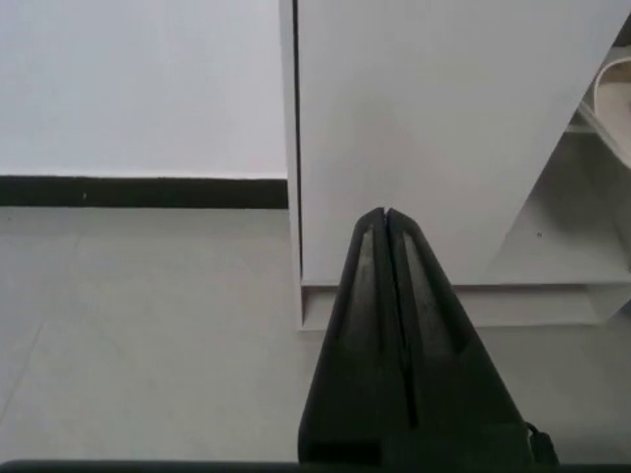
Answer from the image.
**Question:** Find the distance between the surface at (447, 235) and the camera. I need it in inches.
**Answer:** 15.6 in

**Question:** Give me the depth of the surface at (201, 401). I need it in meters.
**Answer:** 0.490 m

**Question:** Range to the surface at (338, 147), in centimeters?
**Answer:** 31.7 cm

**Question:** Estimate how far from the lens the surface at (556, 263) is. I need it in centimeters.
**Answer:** 47.1 cm

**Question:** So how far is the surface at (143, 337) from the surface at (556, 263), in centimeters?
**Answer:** 50.3 cm

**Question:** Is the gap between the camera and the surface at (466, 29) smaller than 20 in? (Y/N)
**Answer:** Y

